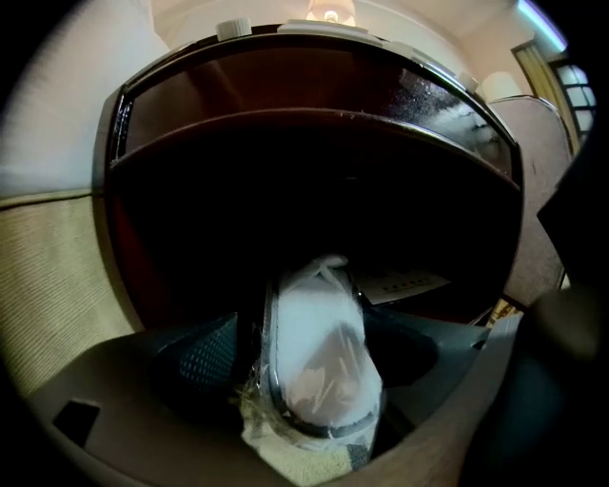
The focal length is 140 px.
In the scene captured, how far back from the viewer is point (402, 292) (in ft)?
0.67

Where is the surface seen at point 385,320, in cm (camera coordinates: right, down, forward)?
(4.5, 4.1, 6.2)

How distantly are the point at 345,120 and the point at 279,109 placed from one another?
2.9 centimetres

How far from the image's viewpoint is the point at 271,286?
4.65 inches

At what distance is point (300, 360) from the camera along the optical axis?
77 millimetres

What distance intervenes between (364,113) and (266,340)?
14.0 cm

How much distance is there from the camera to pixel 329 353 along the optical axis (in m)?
0.08

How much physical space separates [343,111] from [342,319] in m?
0.13

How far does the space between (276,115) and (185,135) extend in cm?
4.3

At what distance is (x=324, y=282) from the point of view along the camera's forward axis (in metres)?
0.14

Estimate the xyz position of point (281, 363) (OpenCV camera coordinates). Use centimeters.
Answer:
(-1.2, 7.8, 7.4)

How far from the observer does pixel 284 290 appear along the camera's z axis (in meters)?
0.12

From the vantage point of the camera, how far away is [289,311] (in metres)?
0.10

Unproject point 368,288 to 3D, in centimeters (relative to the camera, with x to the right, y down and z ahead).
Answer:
(11.9, 8.3, 22.6)

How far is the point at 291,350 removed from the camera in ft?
0.27

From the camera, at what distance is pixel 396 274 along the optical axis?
265 mm
